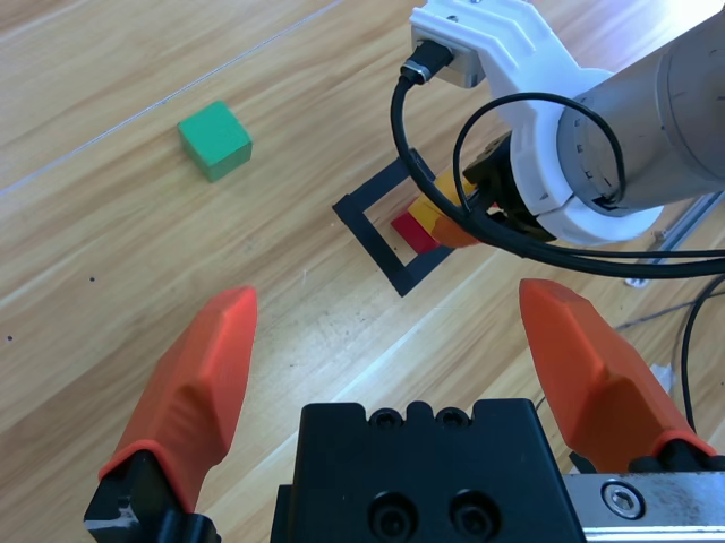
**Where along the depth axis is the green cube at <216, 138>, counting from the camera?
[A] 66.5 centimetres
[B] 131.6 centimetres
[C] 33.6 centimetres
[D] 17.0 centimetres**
[C]

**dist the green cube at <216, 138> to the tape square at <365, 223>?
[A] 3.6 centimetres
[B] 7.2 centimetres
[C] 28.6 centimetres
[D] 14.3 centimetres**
[D]

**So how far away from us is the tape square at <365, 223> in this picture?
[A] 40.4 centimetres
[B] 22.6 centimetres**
[A]

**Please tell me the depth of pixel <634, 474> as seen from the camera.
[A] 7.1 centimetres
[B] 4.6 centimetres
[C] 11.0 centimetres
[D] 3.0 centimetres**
[A]

